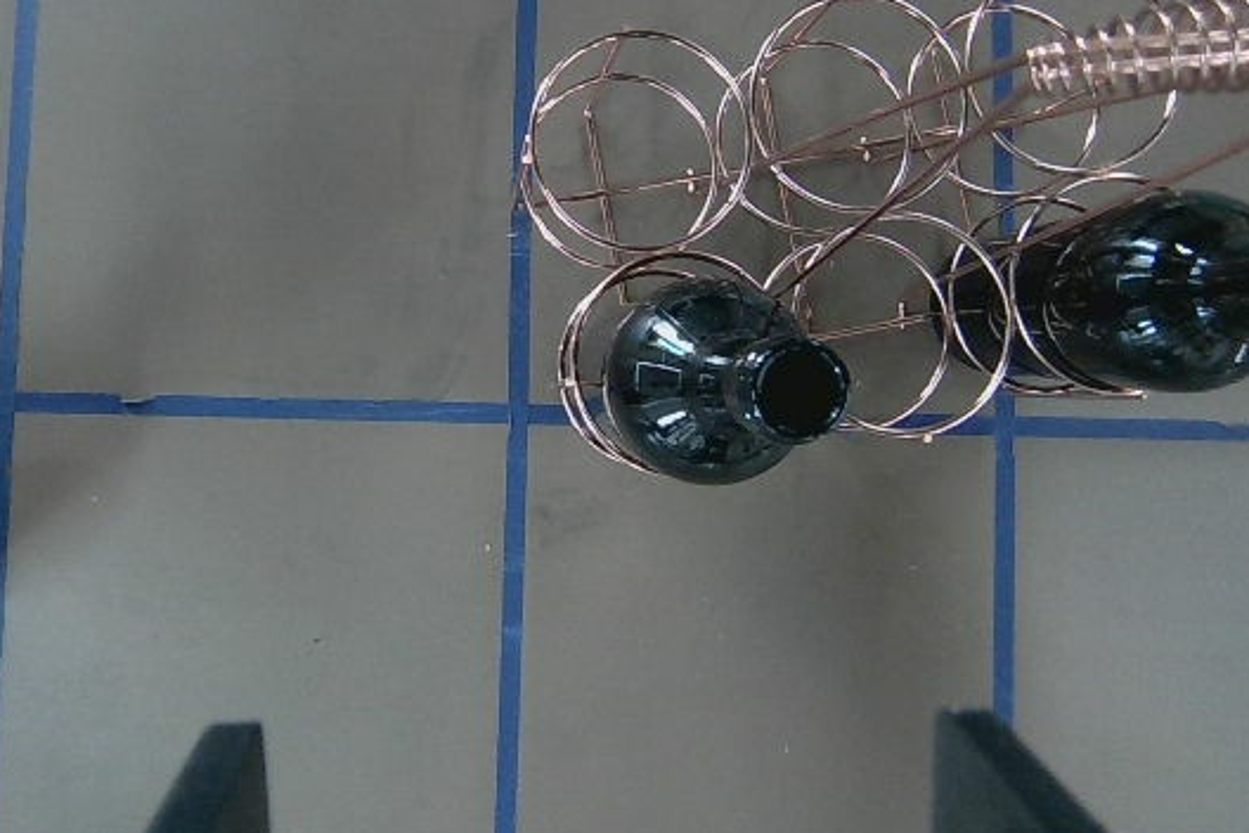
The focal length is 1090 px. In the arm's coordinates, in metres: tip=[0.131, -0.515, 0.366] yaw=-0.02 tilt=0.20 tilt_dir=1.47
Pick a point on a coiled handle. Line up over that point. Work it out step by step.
Coiled handle: at (1202, 41)
Going straight down, the gripper lands at: (528, 537)
Offset right in the image ≈ 0.127 m
Offset up in the image ≈ 0.121 m
Image right, in the arm's axes = (cos(yaw), sin(yaw)) = (cos(-0.02), sin(-0.02)) = (1.000, -0.020)
Image up, in the arm's axes = (-sin(yaw), cos(yaw)) = (0.020, 1.000)
Move = offset right · image right + offset up · image up = 0.127 · (1.000, -0.020) + 0.121 · (0.020, 1.000) = (0.129, 0.118) m
New position = tip + move = (0.131, -0.515) + (0.129, 0.118) = (0.260, -0.397) m
Length of the move = √(0.129² + 0.118²) = 0.175 m
Lined up to begin with (within 0.02 m)? 0.175 ≥ 0.02, so no
